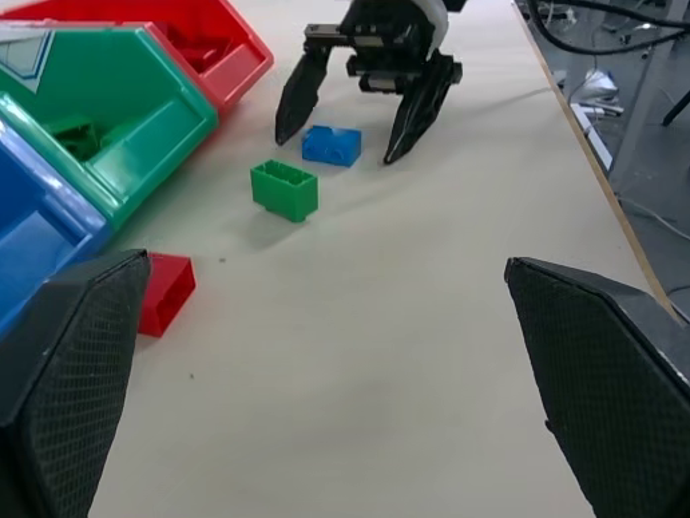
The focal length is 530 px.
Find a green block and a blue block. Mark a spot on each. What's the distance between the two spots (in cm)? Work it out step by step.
Green block: pixel (284, 189), depth ≈ 25.9 cm
Blue block: pixel (337, 147), depth ≈ 30.7 cm
Difference in the image plane ≈ 4.2 cm
Depth difference = 30.7 − 25.9 = 4.8 cm
Straight-line distance = √(difference in the image plane² + depth difference²) = √(4.2² + 4.8²) = 6.4 cm
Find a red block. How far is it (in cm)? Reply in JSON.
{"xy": [171, 285], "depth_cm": 20.6}
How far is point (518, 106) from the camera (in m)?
0.372
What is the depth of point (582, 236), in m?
0.244
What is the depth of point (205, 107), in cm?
30.4
